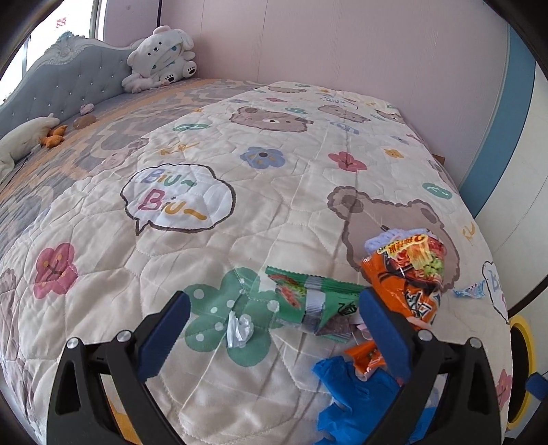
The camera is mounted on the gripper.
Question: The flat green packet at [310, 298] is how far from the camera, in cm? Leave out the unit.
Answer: 13

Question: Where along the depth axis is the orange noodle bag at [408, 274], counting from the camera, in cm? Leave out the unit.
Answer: 14

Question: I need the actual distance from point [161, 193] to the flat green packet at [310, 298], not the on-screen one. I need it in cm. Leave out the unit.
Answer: 25

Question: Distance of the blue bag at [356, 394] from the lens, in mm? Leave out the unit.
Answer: 116

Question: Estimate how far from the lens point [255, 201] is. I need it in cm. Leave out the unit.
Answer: 27

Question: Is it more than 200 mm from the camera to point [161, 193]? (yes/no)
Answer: Yes

